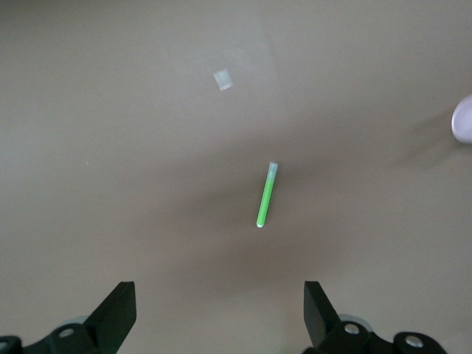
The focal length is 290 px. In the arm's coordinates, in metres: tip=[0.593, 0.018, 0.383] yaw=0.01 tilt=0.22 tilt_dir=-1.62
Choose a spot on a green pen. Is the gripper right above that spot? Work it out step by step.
Green pen: pixel (273, 167)
Where the gripper would land: (235, 149)
Gap right in the picture: about 0.072 m
Gap up in the picture: about -0.035 m
Picture right, in the arm's axes = (cos(yaw), sin(yaw)) = (cos(0.01), sin(0.01)) = (1.000, 0.010)
Picture up, in the arm's axes = (-sin(yaw), cos(yaw)) = (-0.010, 1.000)
Move = gap right * picture right + gap up * picture up = 0.072 * (1.000, 0.010) + (-0.035) * (-0.010, 1.000) = (0.072, -0.034) m
Goal = tip + move = (0.593, 0.018) + (0.072, -0.034) = (0.665, -0.016) m
Distance to move = sqrt(0.072^2 + (-0.034)^2) = 0.080 m
Lined up (within 0.02 m)? 0.080 >= 0.02, so no
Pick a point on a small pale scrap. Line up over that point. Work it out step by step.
Small pale scrap: pixel (222, 77)
Where the gripper would land: (235, 149)
Gap right in the picture: about -0.020 m
Gap up in the picture: about 0.129 m
Picture right, in the arm's axes = (cos(yaw), sin(yaw)) = (cos(0.01), sin(0.01)) = (1.000, 0.010)
Picture up, in the arm's axes = (-sin(yaw), cos(yaw)) = (-0.010, 1.000)
Move = gap right * picture right + gap up * picture up = -0.020 * (1.000, 0.010) + 0.129 * (-0.010, 1.000) = (-0.021, 0.129) m
Goal = tip + move = (0.593, 0.018) + (-0.021, 0.129) = (0.572, 0.147) m
Distance to move = sqrt((-0.021)^2 + 0.129^2) = 0.131 m
Lined up before moving (within 0.02 m)? 0.131 >= 0.02, so no
